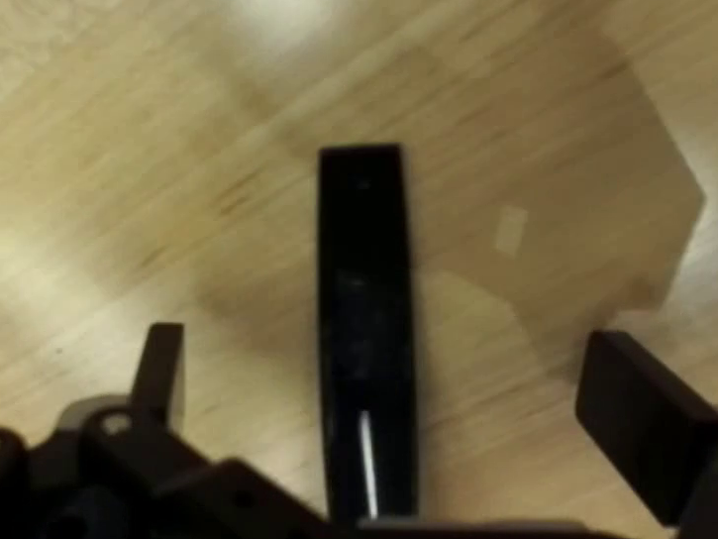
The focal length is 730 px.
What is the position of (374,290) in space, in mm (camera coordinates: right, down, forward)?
(3, 5, 161)

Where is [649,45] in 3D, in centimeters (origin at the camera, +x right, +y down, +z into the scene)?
(5.2, -4.1, 14.1)

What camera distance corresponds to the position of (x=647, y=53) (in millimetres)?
142

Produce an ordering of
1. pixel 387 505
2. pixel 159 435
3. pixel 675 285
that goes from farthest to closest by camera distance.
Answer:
pixel 387 505, pixel 675 285, pixel 159 435

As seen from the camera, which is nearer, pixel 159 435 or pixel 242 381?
pixel 159 435

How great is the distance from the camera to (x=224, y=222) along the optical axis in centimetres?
15.7

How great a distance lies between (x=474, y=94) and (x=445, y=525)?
0.271 ft

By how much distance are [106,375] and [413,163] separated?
0.301 ft

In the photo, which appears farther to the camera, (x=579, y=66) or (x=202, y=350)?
(x=202, y=350)

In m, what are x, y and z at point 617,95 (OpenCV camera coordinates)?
(0.048, -0.033, 0.145)

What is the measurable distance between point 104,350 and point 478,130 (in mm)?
101

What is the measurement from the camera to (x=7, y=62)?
0.459 ft

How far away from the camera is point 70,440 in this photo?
0.110 meters

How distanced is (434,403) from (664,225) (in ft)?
0.208

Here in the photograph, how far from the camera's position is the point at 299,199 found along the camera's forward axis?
0.154 meters

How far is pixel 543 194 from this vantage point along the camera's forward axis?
0.506 ft

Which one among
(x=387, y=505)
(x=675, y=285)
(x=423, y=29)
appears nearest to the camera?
(x=423, y=29)

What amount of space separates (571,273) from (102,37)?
4.28 inches

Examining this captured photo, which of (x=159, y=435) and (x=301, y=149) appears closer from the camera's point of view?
(x=159, y=435)

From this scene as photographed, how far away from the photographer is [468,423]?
18.2 centimetres

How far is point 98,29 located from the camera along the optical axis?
13.8cm

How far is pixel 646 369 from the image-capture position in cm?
14.6
